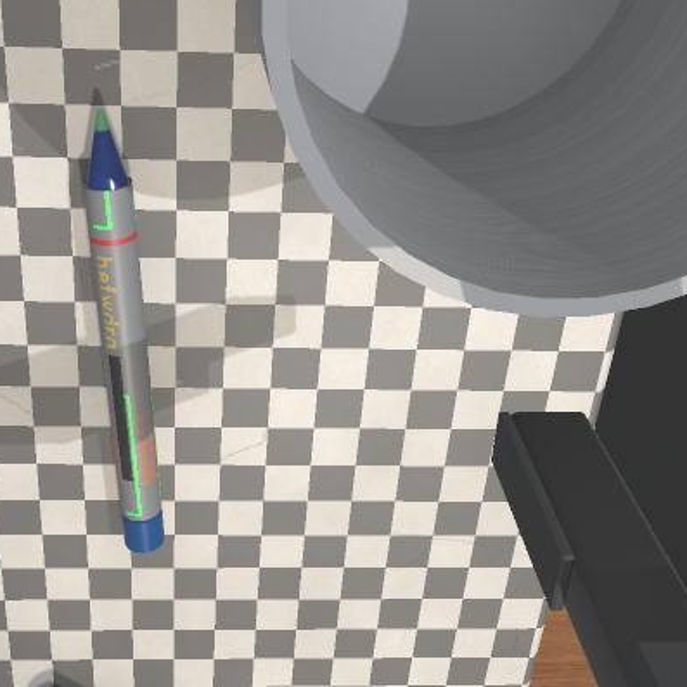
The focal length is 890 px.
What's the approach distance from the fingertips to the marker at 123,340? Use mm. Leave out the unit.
59

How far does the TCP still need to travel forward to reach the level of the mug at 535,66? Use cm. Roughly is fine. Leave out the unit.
7

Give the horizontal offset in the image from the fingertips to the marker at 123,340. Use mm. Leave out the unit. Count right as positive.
-22

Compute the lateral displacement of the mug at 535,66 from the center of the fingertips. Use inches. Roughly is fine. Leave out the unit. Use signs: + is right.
+3

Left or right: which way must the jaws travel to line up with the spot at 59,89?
left

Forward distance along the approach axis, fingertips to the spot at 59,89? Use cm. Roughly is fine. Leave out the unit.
7

